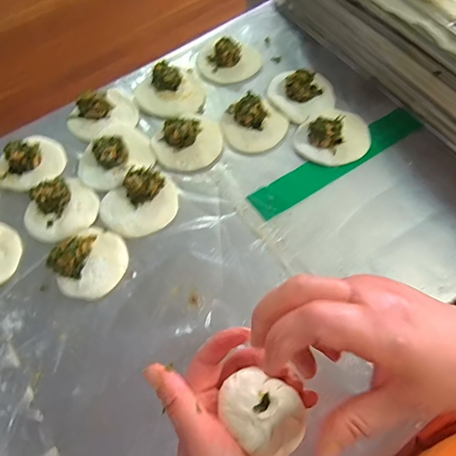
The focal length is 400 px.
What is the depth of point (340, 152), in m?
0.518
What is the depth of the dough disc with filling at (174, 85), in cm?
57.8
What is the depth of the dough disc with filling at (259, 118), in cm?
54.8
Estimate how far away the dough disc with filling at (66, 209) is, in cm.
49.6
